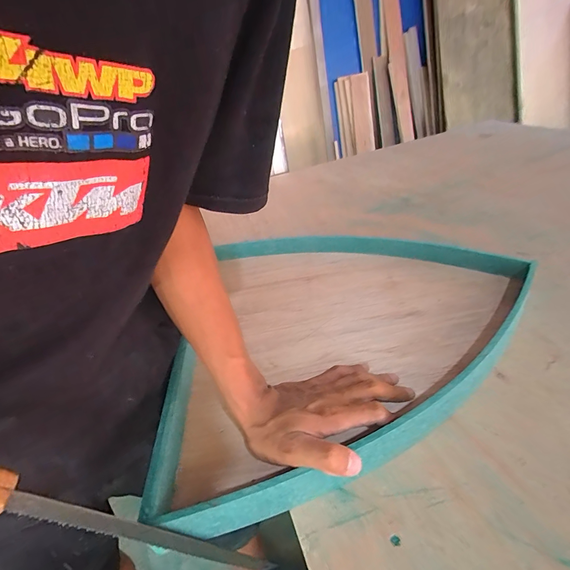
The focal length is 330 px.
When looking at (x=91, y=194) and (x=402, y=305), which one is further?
(x=402, y=305)

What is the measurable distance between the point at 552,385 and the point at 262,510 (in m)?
0.320

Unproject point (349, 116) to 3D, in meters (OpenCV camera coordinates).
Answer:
(0.376, -0.985, 1.950)

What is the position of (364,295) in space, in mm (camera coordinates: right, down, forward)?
(121, 16, 507)

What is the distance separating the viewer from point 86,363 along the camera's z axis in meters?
0.271

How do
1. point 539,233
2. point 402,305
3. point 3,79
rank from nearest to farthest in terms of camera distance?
point 3,79
point 402,305
point 539,233

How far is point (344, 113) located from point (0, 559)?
2157 mm

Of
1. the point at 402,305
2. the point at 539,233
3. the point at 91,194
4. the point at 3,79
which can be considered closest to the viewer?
the point at 3,79

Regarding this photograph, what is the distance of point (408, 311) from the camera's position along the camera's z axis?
18.34 inches

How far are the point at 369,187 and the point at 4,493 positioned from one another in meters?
0.947

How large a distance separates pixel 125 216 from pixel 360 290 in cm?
38.4

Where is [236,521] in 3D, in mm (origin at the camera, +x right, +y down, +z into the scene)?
(-43, 207, 292)

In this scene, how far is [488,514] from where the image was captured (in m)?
0.276

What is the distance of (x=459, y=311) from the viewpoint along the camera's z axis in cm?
44.8

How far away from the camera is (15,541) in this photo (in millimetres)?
364

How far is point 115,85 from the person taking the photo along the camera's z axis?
16.0 centimetres

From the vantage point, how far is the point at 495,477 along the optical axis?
0.297 m

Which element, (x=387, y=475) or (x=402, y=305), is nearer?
(x=387, y=475)

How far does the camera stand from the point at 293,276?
0.602m

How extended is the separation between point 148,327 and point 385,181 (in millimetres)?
808

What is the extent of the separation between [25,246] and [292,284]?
16.80 inches

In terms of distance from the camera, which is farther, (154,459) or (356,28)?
(356,28)

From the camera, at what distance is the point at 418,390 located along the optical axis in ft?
1.165
